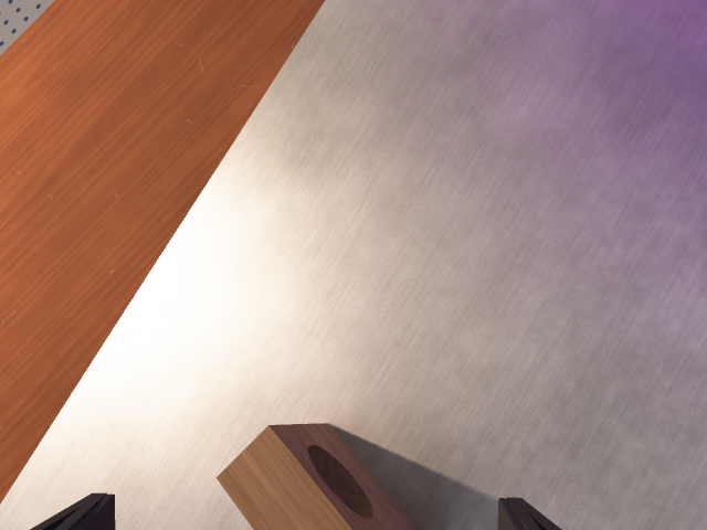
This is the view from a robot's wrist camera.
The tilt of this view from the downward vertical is 21°.
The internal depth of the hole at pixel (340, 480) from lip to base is 0.8 centimeters.
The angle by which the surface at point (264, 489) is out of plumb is 90°.
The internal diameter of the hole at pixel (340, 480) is 3.1 centimeters.
